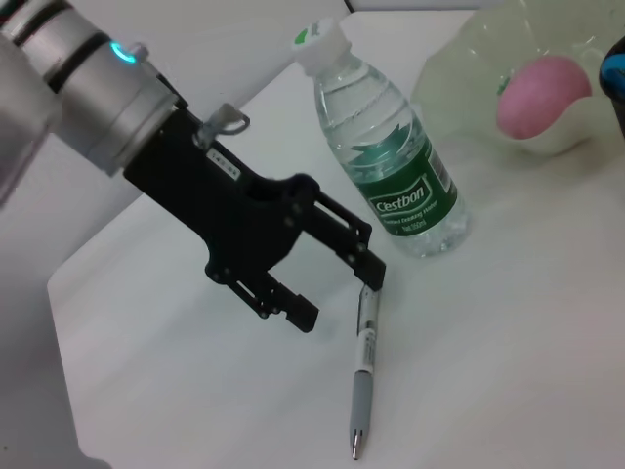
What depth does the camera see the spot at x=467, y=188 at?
Approximately 47 cm
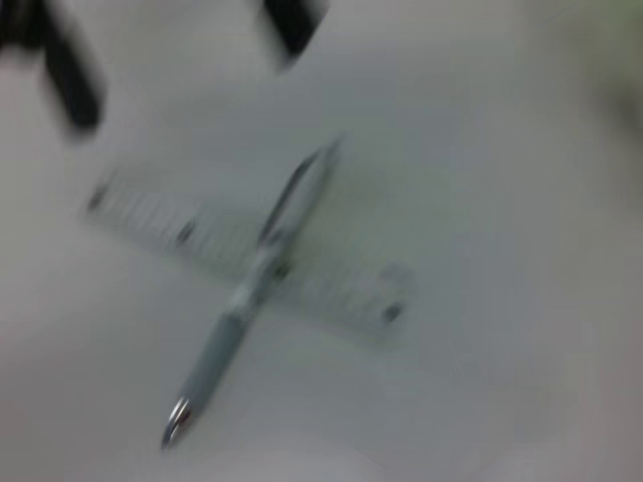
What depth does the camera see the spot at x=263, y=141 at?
Approximately 30 cm
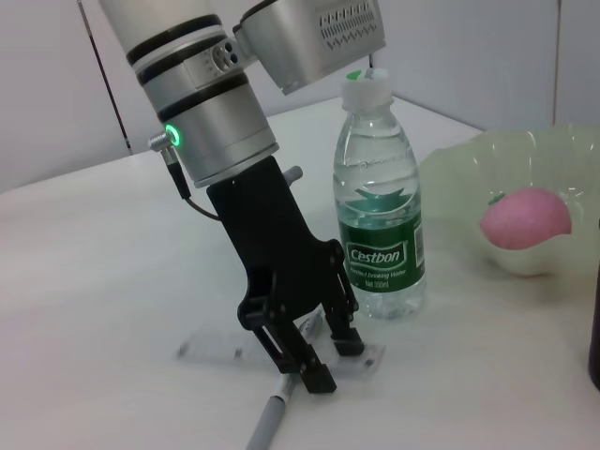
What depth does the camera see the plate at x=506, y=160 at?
Approximately 55 cm
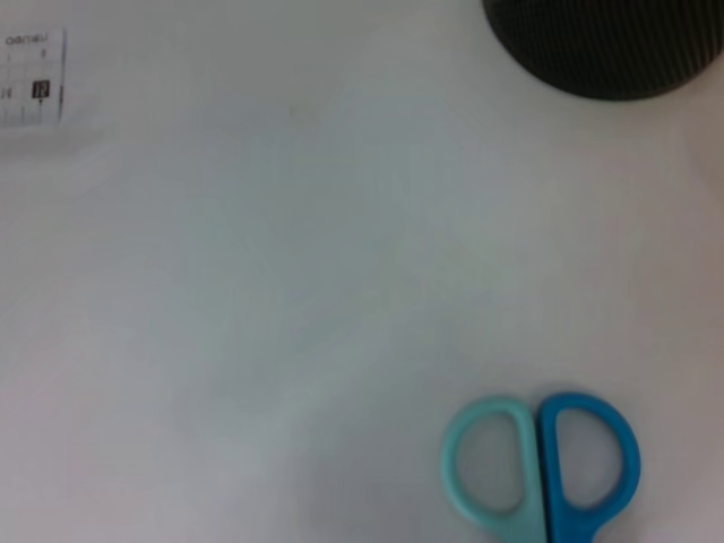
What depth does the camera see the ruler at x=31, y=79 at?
Approximately 20 cm
